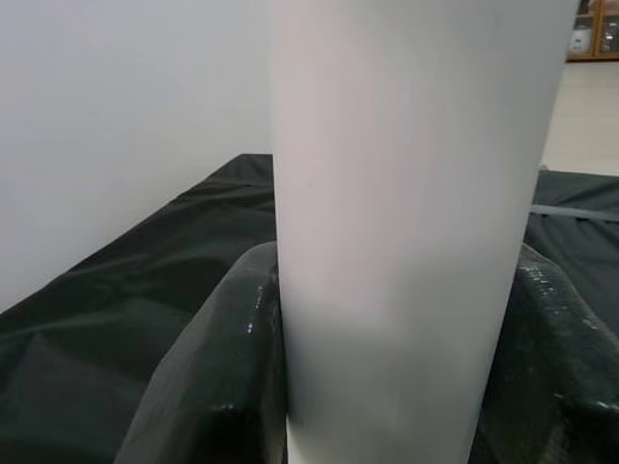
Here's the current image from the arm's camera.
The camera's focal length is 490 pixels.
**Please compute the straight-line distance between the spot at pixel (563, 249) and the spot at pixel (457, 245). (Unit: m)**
Approx. 0.476 meters.

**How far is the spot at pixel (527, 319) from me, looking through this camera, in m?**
Approx. 0.064 meters.

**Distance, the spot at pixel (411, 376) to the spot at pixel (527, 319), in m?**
Approx. 0.017 meters.

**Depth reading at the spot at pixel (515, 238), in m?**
Approx. 0.061 meters.

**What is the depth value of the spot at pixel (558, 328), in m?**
Approx. 0.060 meters.

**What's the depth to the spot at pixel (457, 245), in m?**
Approx. 0.058 meters.

